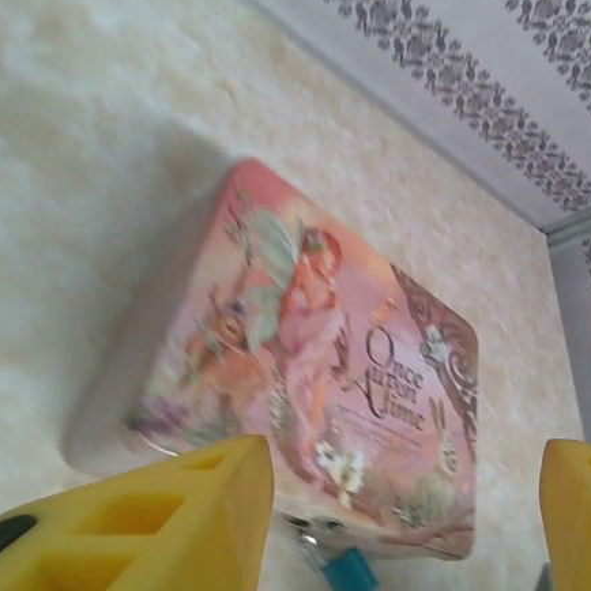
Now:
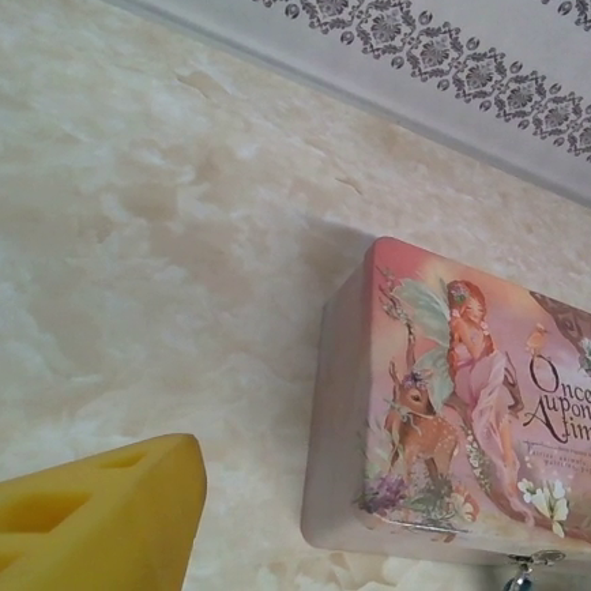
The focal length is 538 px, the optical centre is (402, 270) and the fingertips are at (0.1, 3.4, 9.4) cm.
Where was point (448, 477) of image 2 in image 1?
[241, 418]
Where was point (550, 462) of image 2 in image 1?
[358, 432]
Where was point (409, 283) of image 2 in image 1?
[263, 213]
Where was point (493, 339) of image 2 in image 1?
[337, 297]
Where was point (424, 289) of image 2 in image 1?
[278, 224]
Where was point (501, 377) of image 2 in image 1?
[333, 336]
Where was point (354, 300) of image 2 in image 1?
[200, 212]
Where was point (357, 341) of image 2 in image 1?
[187, 253]
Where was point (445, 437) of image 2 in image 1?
[252, 378]
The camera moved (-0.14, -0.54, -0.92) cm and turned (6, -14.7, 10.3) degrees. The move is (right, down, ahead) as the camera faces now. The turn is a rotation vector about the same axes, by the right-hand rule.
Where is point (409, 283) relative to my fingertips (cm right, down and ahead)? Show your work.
In image 1: (263, 213)
Lens distortion: small
Corrected for the turn = (263, 213) rotated by (-6, 14.7, -10.3) degrees = (401, 283)
Disparity in x = 401 - 409 = -8 px, too small to triangulate
Depth by eye ≈ 34.4 cm
Right of the camera = (x - centre x) * depth / focal length = (409 - 402) * 34.4 / 538 = 0.4 cm
Down from the camera = (y - centre y) * depth / focal length = (283 - 270) * 34.4 / 538 = 0.8 cm
From the fingertips = (right, down, depth) - fingertips = (0.4, 0.8, 34.4) - (0.1, 3.4, 9.4) = (0.3, -2.6, 25.0) cm
If I closed now, would that point be between the fingertips? no
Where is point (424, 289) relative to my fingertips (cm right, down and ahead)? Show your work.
In image 1: (278, 224)
Lens distortion: small
Corrected for the turn = (278, 224) rotated by (-6, 14.7, -10.3) degrees = (417, 291)
Disparity in x = 417 - 424 = -7 px, too small to triangulate
Depth by eye ≈ 34.8 cm
Right of the camera = (x - centre x) * depth / focal length = (424 - 402) * 34.8 / 538 = 1.4 cm
Down from the camera = (y - centre y) * depth / focal length = (289 - 270) * 34.8 / 538 = 1.2 cm
From the fingertips = (right, down, depth) - fingertips = (1.4, 1.2, 34.8) - (0.1, 3.4, 9.4) = (1.3, -2.2, 25.4) cm
If I closed now, would that point be between the fingertips? no
